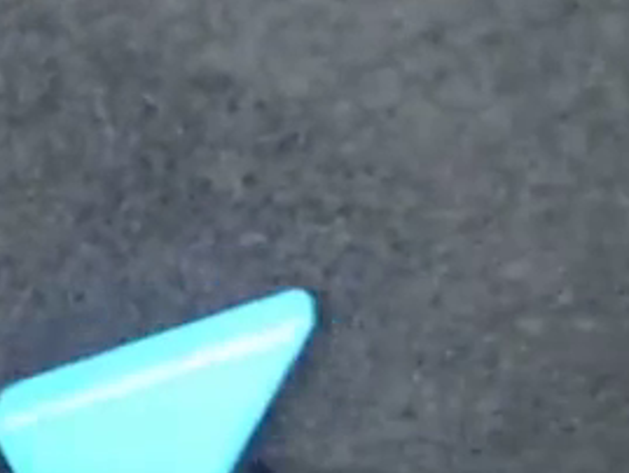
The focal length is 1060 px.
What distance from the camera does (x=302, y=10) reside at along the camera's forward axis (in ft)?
0.363

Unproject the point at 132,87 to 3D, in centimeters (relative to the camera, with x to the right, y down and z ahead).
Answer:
(-1.9, -1.5, 11.0)

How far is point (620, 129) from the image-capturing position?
0.395ft

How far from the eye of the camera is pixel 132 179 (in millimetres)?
113

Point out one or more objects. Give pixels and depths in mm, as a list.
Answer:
- light blue triangle (150, 439): 112 mm

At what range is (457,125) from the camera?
0.117 metres

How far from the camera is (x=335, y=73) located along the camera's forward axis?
0.371ft

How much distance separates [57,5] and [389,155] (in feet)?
0.124

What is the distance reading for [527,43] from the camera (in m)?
0.116

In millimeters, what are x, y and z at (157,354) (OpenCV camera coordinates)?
(-17, 13, 113)

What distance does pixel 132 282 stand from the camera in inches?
4.60

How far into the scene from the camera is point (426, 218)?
120mm

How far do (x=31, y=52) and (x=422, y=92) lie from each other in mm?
40

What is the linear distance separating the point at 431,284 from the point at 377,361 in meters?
0.011

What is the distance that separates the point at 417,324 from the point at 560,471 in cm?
2.7
